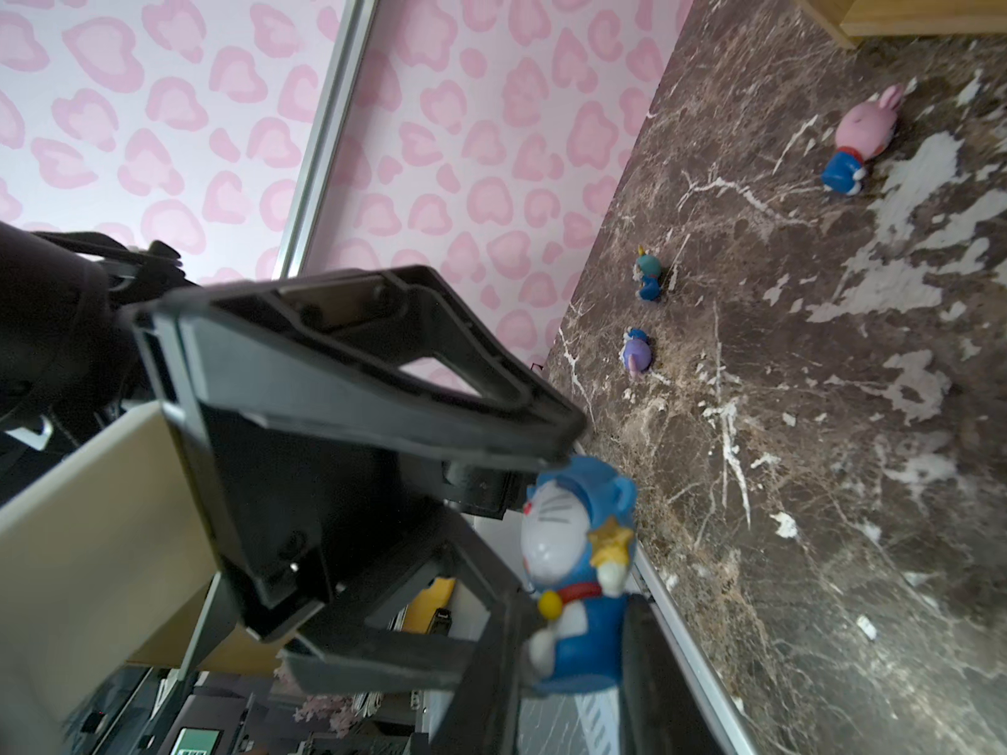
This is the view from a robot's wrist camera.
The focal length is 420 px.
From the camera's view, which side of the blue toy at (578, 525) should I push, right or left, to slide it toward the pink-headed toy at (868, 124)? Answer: Left.
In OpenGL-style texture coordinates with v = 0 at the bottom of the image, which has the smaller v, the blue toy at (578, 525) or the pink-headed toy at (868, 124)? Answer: The blue toy.
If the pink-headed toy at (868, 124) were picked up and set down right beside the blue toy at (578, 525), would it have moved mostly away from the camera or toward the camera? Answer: Toward the camera.
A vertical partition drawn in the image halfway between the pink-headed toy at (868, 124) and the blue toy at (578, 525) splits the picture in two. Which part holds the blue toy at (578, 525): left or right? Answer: Left.
